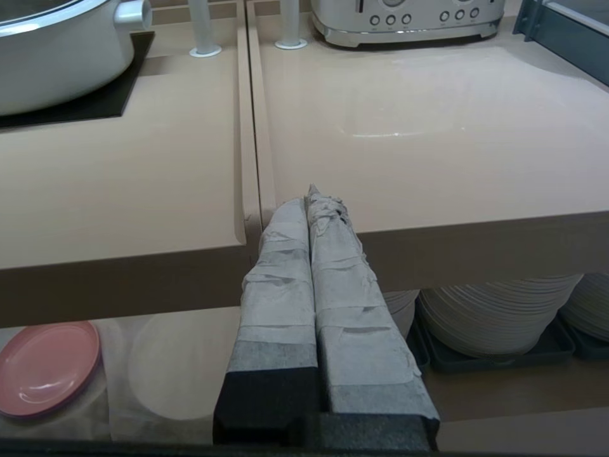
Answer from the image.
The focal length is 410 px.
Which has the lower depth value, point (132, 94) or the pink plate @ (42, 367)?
Point (132, 94)
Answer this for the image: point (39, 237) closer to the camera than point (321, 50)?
Yes
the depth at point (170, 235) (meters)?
0.349 meters
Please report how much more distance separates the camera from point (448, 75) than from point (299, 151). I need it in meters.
0.134 meters
